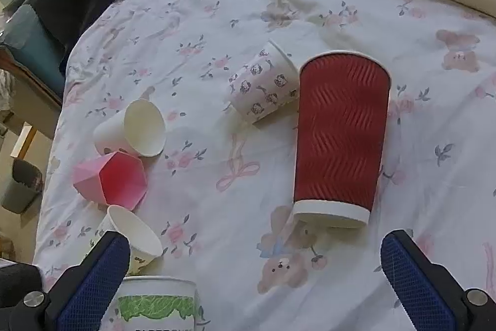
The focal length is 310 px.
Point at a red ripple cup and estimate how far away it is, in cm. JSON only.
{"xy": [346, 88], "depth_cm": 22.9}
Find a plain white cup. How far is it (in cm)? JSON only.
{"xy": [136, 131], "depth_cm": 34.3}
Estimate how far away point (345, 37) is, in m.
0.336
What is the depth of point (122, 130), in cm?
32.5
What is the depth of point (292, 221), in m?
0.259
